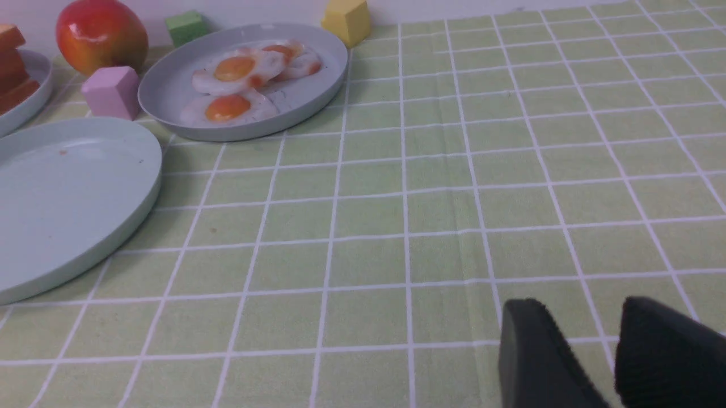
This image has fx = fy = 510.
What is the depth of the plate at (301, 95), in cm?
44.0
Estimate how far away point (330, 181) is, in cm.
36.7
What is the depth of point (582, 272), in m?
0.282
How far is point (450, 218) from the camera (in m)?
0.325
